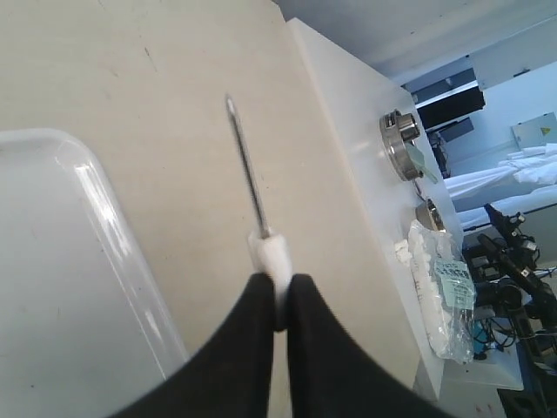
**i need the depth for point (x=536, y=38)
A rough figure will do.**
3.9 metres

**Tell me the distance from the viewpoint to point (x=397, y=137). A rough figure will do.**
1.1 metres

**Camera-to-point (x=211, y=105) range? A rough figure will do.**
0.5 metres

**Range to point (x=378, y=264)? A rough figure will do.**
0.7 metres

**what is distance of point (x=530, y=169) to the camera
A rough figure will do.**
3.3 metres

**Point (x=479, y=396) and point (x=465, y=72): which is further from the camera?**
point (x=465, y=72)

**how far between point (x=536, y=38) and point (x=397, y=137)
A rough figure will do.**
3.6 metres

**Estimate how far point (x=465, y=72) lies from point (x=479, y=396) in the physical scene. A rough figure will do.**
4.2 metres

